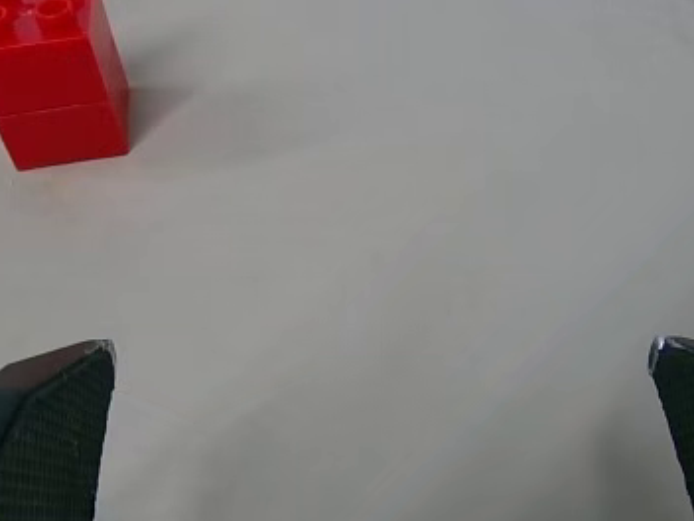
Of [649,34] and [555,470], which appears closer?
[555,470]

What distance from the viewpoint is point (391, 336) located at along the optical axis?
152 mm

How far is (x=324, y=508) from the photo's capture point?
130 millimetres

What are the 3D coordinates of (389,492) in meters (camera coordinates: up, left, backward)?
(-0.039, -0.007, -0.131)

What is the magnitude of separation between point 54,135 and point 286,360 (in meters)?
0.09

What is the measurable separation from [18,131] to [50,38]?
26mm

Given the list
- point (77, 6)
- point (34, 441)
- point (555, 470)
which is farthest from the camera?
point (77, 6)

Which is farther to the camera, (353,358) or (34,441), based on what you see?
(353,358)

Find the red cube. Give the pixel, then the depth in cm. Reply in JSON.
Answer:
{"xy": [46, 66], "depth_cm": 17.7}

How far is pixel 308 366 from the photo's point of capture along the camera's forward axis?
14.9cm

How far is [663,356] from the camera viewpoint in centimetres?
10.0

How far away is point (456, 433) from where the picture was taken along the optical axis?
13.7 cm

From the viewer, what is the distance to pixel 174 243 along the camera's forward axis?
0.17 metres

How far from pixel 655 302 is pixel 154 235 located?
0.11 m

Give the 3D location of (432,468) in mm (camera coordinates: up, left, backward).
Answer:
(-36, -15, -133)

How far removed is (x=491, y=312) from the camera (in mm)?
154

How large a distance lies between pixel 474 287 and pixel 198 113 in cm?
9.0

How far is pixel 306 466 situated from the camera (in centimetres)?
13.5
